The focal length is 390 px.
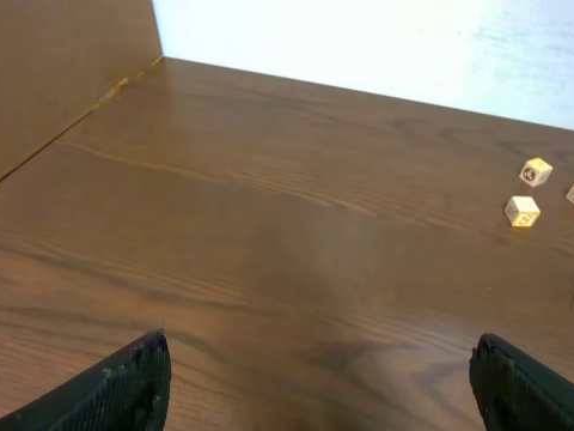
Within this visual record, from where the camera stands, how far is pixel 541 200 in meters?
0.55

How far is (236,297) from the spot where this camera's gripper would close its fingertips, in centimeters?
35.6

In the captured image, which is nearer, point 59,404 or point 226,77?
point 59,404

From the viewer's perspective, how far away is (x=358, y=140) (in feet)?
2.16

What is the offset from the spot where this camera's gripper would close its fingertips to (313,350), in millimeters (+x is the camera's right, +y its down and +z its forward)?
(20, 103, 300)

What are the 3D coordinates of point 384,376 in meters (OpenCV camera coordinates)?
(0.096, 0.158, 0.374)

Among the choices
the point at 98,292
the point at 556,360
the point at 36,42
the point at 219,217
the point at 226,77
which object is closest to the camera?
the point at 556,360

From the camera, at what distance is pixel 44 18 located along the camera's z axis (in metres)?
0.59

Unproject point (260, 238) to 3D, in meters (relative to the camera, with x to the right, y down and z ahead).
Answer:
(-0.033, 0.030, 0.501)

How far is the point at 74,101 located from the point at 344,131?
1.492ft

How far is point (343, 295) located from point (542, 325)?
225 mm

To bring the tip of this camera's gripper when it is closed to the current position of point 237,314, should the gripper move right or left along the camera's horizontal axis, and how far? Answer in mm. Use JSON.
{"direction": "left", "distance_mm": 60}

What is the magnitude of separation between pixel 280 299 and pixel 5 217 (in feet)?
1.24

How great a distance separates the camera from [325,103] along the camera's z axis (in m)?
0.74

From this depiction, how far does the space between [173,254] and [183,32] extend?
54.1cm

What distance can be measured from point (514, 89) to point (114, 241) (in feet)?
2.33

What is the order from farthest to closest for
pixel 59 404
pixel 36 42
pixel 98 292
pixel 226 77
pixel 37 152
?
pixel 226 77 → pixel 37 152 → pixel 36 42 → pixel 98 292 → pixel 59 404

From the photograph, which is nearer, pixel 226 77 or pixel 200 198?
pixel 200 198

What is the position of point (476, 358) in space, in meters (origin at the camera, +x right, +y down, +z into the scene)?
(0.046, 0.035, 0.090)

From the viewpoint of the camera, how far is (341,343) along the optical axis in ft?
1.31

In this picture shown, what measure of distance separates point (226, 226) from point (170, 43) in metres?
0.53

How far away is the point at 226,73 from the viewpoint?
0.83 metres

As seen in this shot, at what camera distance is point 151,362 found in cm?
8.9

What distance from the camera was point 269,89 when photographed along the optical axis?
2.556 ft

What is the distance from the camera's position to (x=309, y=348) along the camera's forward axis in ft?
1.30

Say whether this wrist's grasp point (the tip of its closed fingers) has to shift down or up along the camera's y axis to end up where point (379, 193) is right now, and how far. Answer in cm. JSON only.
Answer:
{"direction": "up", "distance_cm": 6.7}
